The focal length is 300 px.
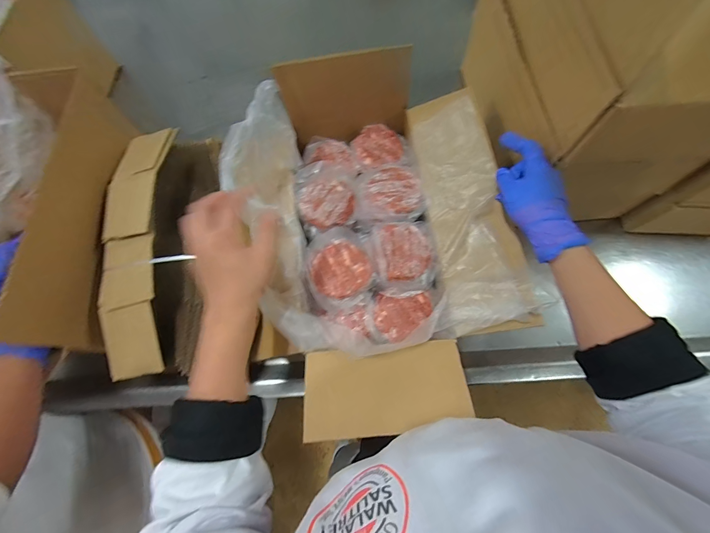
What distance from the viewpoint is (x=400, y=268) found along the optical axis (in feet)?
1.51

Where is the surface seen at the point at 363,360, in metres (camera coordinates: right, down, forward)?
(0.011, 0.123, 0.400)

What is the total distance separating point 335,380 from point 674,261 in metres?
0.62

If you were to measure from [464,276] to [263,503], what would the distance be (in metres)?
0.35

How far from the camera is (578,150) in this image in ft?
1.16

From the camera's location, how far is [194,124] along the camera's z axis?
1270 mm

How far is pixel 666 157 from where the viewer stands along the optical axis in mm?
410

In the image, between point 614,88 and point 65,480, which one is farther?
point 65,480

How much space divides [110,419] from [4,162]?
454mm

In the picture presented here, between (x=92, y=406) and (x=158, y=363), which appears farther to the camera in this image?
(x=92, y=406)

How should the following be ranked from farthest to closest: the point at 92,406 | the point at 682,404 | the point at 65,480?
the point at 92,406
the point at 65,480
the point at 682,404

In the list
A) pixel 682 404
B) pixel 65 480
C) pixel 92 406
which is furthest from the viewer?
pixel 92 406

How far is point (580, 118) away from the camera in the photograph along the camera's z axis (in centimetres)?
33.9

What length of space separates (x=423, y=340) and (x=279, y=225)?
27.1cm

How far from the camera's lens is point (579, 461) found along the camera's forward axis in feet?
0.72

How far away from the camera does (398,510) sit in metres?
0.19

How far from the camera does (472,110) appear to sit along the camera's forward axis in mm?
471

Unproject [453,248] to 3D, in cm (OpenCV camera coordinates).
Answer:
(14.3, -2.6, 44.1)

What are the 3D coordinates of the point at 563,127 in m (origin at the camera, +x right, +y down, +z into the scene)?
(0.250, -0.166, 0.365)

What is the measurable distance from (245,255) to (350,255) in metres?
0.19

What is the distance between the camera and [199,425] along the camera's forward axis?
0.29m

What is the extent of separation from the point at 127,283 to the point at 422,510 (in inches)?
17.78

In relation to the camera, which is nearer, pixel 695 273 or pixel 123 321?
pixel 123 321
